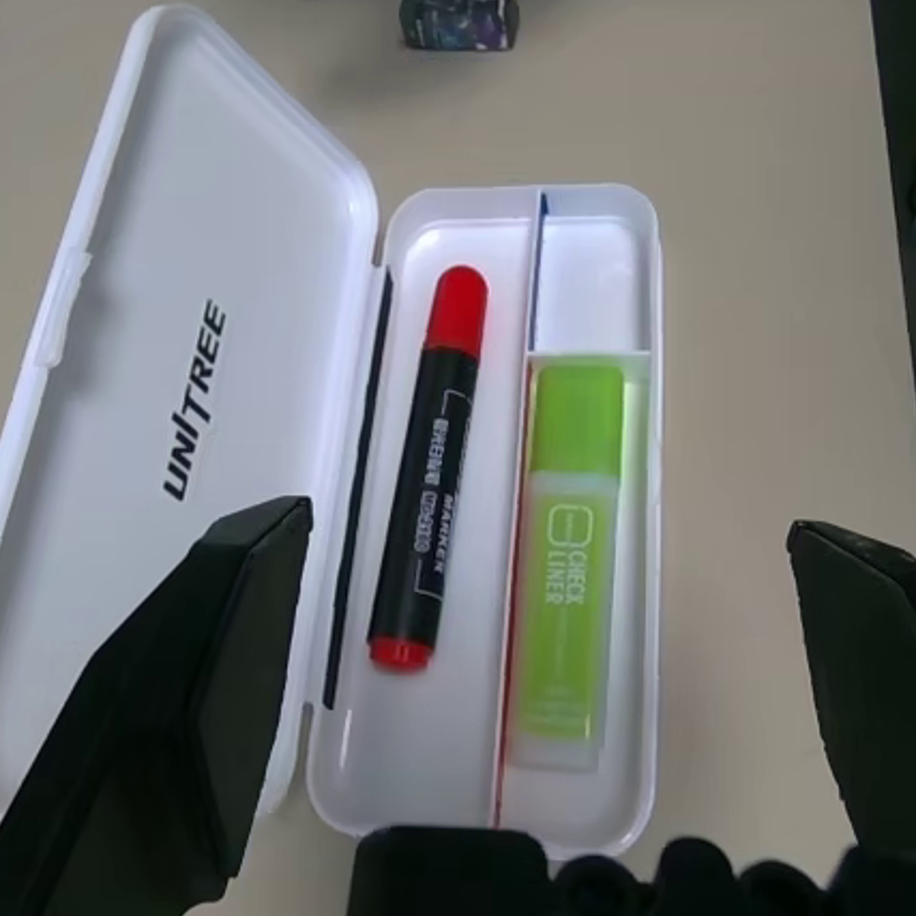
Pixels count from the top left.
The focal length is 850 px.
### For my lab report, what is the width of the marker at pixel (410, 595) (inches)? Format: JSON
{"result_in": 0.7}

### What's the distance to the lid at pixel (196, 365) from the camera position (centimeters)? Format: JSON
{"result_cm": 21.3}

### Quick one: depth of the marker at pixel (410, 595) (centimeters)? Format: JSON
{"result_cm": 22.5}

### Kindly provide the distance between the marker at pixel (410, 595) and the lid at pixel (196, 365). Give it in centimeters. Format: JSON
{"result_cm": 8.0}

